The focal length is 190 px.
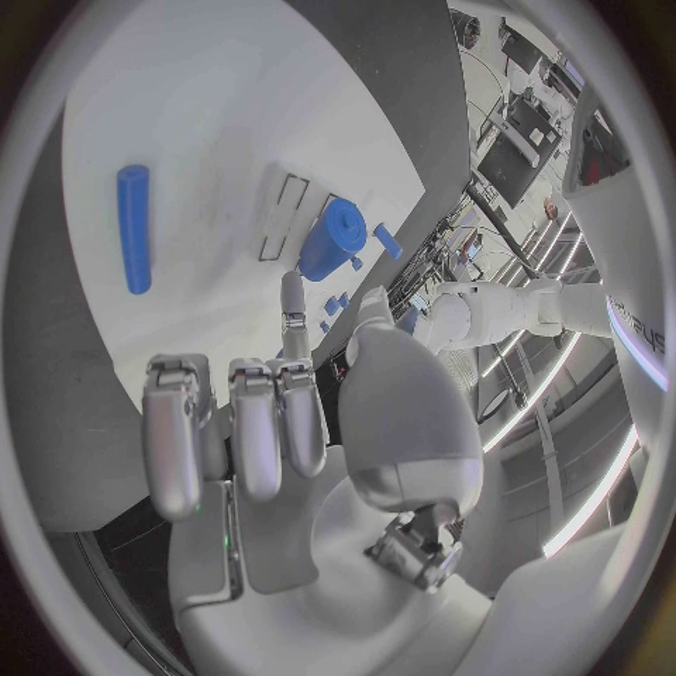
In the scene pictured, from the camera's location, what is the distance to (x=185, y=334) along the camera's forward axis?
13.4 centimetres

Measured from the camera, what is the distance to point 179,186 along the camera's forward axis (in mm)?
65

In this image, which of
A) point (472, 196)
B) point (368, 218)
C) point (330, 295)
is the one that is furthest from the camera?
point (472, 196)

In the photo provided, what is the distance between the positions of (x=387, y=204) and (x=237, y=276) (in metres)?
0.196

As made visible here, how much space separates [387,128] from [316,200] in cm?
8.6

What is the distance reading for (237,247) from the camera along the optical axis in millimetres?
121

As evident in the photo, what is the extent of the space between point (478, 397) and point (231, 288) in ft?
11.192

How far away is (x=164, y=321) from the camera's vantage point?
0.108 metres

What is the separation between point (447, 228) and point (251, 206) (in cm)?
68.2

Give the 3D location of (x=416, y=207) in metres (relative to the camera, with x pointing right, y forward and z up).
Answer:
(0.155, 0.299, 0.191)

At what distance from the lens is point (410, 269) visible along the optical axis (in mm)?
649

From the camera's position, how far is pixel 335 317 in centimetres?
43.9

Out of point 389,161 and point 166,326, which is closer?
point 166,326

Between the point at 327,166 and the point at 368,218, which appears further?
the point at 368,218

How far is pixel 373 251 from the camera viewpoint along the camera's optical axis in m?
0.297

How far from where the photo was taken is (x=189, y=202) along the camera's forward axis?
0.075 metres

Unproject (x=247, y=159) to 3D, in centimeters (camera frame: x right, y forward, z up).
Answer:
(-4.7, 8.2, 7.9)

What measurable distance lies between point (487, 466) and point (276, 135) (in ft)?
10.835

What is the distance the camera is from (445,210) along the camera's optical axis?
466 millimetres

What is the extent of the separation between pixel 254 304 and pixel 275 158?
116 millimetres

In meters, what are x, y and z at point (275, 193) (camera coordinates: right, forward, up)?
(-0.038, 0.111, 0.078)

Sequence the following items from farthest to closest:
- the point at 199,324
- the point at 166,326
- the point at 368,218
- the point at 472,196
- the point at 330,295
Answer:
the point at 472,196
the point at 330,295
the point at 368,218
the point at 199,324
the point at 166,326

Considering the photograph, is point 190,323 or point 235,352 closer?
point 190,323
